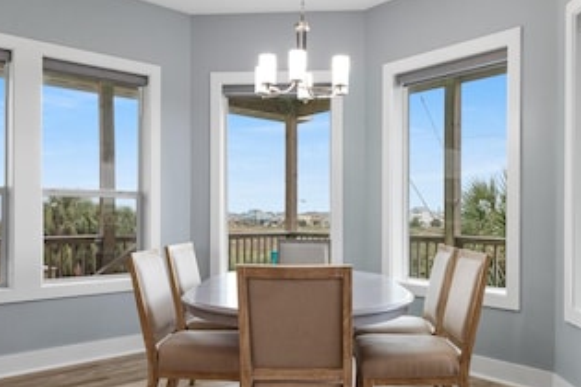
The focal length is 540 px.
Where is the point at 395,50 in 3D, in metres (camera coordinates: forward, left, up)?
(4.30, -0.82, 1.10)

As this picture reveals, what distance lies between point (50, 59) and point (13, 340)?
79.0 inches

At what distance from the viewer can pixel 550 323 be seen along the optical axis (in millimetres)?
3274

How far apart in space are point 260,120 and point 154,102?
0.92 metres

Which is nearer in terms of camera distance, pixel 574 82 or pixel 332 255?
pixel 574 82

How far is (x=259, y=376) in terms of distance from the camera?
1944 mm

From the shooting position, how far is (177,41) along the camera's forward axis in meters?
4.64

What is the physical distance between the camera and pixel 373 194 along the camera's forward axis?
4403 millimetres

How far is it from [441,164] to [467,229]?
542mm

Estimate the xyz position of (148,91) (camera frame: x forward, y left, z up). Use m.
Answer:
(4.51, 1.15, 0.82)

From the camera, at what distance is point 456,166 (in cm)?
411

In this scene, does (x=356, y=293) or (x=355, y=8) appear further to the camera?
(x=355, y=8)

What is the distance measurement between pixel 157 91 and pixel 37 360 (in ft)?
7.38

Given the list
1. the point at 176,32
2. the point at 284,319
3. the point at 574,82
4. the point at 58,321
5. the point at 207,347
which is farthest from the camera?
the point at 176,32

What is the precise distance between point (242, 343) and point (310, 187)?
2857mm

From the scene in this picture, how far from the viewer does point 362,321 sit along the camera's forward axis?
2.26 metres

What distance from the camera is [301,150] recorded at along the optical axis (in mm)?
4767

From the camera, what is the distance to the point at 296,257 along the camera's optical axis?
3814 millimetres

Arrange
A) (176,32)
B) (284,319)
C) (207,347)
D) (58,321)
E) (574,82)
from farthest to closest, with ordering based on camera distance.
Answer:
(176,32)
(58,321)
(574,82)
(207,347)
(284,319)

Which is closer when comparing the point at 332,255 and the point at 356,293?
the point at 356,293

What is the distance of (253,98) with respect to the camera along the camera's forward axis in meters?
4.74

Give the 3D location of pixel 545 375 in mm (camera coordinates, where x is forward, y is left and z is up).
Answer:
(3258, -1589, -1136)

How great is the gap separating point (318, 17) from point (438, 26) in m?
1.05
